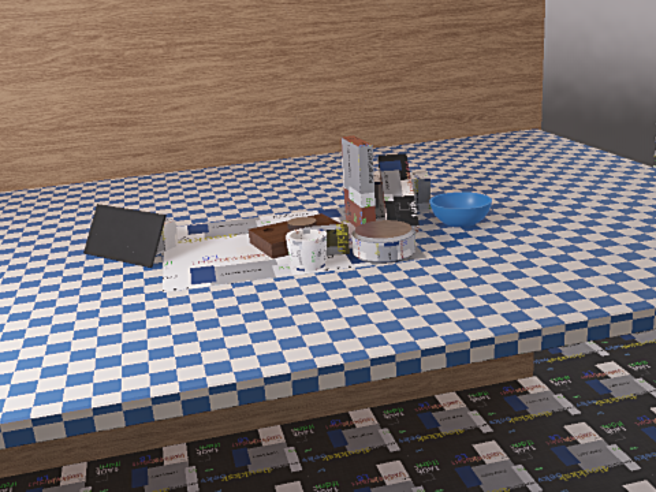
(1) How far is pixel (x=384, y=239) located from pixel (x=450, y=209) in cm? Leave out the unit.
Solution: 15.1
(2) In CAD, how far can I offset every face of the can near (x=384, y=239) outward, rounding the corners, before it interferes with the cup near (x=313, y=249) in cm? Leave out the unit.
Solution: 3.8
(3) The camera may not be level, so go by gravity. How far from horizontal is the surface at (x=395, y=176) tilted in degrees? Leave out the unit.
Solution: 29
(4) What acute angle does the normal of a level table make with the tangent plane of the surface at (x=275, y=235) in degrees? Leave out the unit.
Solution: 88
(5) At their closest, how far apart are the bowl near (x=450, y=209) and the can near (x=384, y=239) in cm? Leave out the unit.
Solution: 7.7
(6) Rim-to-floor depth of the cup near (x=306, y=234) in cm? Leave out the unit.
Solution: 3.8
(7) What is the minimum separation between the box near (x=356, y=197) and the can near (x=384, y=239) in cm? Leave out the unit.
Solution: 4.9
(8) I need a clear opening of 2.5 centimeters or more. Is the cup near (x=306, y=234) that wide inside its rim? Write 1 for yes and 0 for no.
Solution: 1
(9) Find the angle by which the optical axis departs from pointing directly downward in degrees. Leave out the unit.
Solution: 70
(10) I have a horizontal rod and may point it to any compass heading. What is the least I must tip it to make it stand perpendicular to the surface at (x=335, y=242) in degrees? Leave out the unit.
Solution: 0
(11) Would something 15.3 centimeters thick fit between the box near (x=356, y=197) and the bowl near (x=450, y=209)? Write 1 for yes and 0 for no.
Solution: 0
